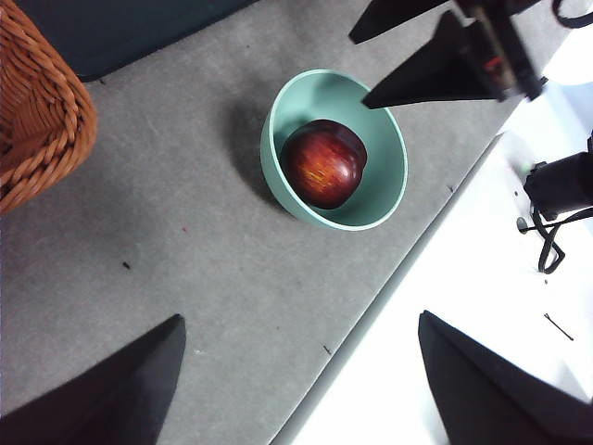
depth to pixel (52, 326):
9in
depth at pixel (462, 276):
16in
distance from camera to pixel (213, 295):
11in
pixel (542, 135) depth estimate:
22in
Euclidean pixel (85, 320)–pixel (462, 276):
13in
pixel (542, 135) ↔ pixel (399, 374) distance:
15in
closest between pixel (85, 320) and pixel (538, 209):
Pixel (85, 320)
